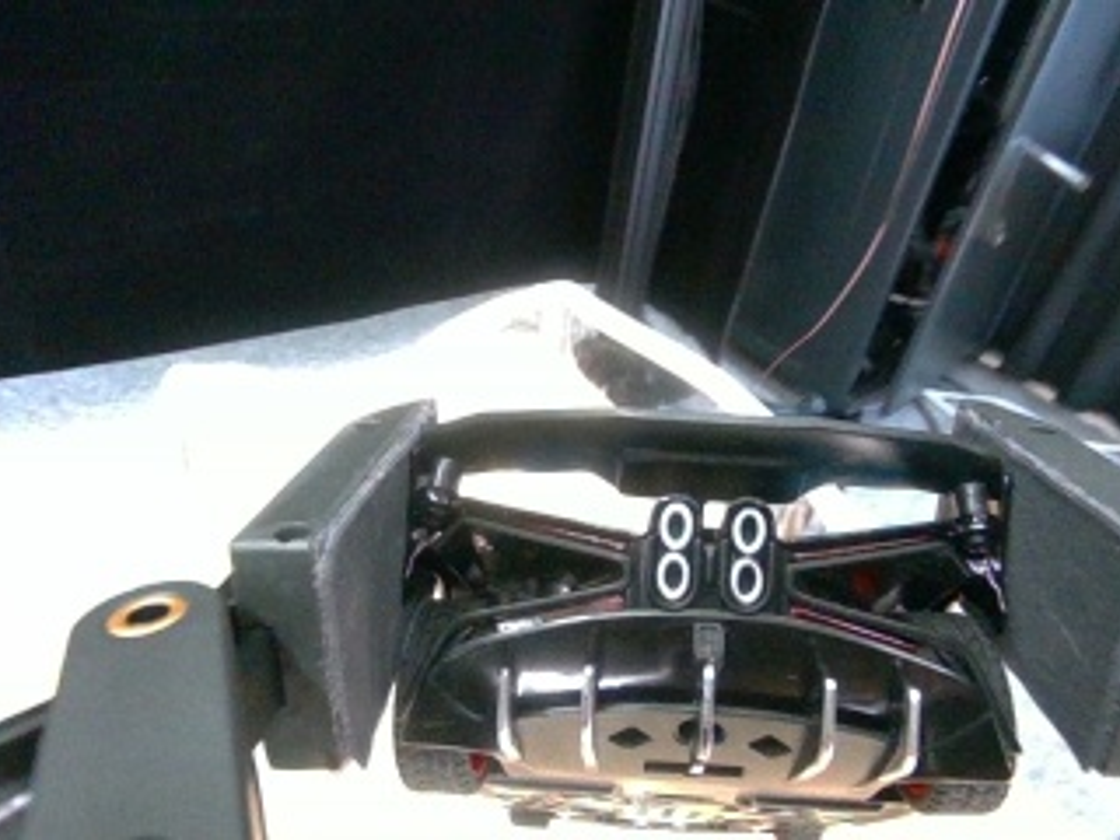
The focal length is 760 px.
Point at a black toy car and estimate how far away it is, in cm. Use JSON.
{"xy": [705, 673], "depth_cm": 7.9}
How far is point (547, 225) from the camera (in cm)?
156.8
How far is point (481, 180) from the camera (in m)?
1.418
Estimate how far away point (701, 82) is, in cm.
144.5
